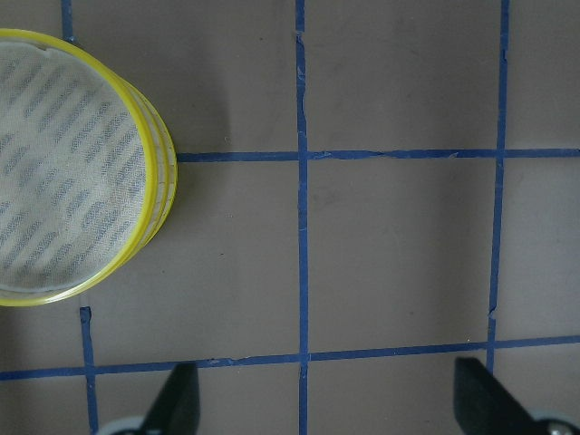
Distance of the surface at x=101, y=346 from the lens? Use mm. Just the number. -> 477
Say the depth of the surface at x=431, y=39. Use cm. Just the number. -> 47.4
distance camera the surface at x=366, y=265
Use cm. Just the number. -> 49.9
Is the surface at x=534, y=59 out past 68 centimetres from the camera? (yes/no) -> no
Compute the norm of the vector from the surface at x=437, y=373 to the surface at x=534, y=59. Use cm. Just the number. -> 39.6
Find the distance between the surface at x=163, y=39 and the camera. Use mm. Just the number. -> 446
